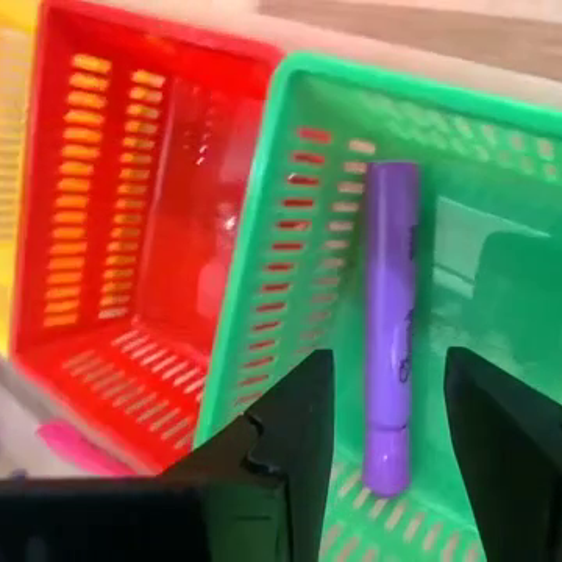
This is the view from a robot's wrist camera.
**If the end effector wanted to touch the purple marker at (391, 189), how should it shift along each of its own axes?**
0.4 cm to the right, 2.5 cm up, 6.9 cm forward.

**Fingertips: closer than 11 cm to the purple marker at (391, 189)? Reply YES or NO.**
YES.

